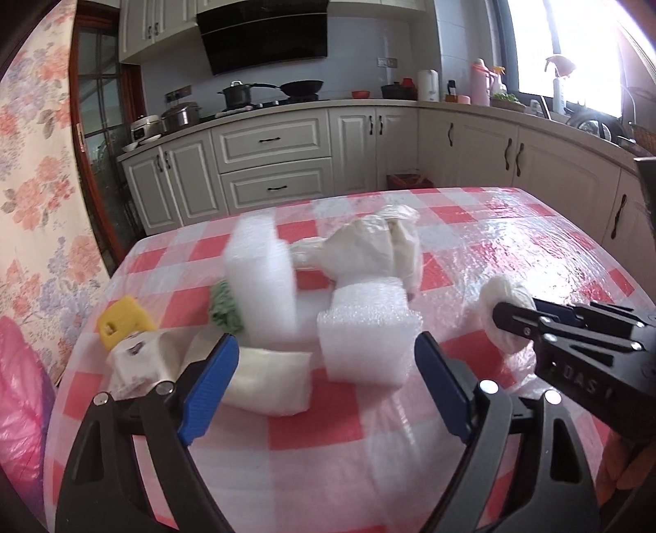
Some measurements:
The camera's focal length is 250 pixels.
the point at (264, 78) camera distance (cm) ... 150.0
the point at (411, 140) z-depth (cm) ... 144.5
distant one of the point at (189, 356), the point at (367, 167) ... point at (367, 167)
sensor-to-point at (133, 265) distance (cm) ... 30.0
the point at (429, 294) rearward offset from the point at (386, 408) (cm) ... 7.5
